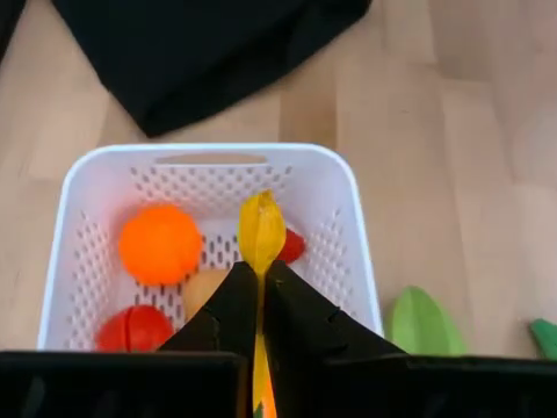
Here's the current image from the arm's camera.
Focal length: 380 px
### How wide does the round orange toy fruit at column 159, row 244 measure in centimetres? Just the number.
5.0

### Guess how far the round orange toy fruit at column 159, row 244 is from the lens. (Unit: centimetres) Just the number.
22.4

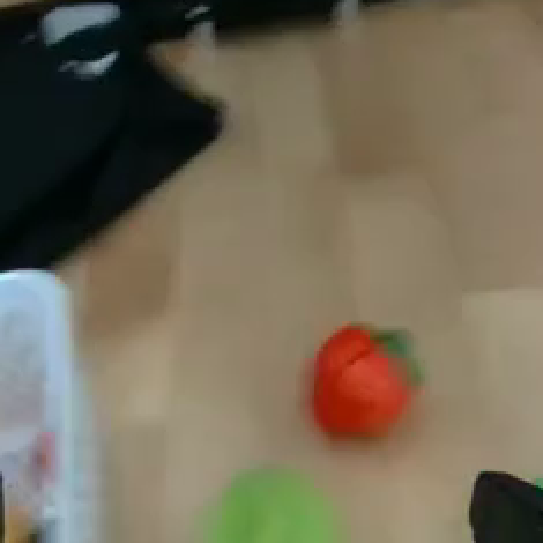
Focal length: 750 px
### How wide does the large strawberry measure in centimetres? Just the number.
4.1

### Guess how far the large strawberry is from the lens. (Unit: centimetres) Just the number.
29.3

